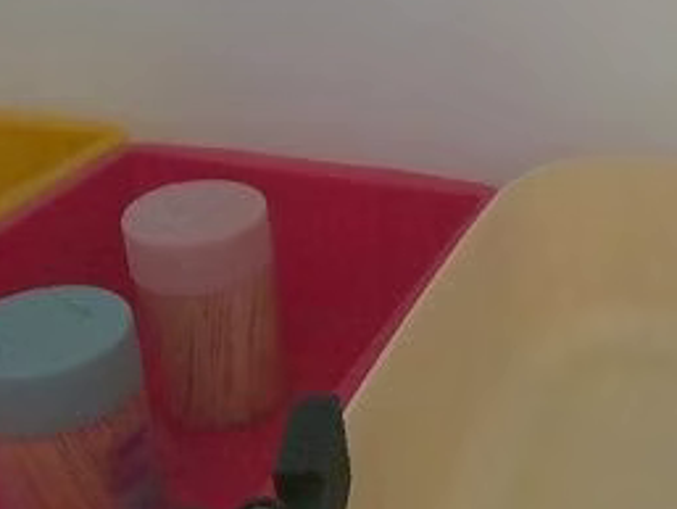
The camera depth at pixel (599, 412) is 39 centimeters.
Relative to the camera, pixel (354, 17) is deeper than pixel (133, 389) by 12 centimeters.
In this image, the depth of pixel (470, 391) is roughly 37 centimeters.
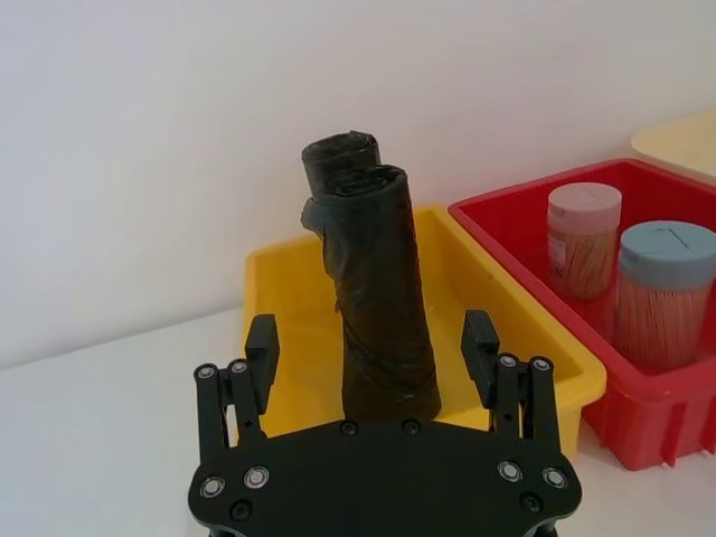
The camera depth at pixel (566, 171) is 42 centimeters.
Relative to the camera, pixel (182, 255) is deeper than pixel (636, 294) by 15 centimeters.
In this image, the depth of pixel (469, 417) is roughly 22 centimeters.
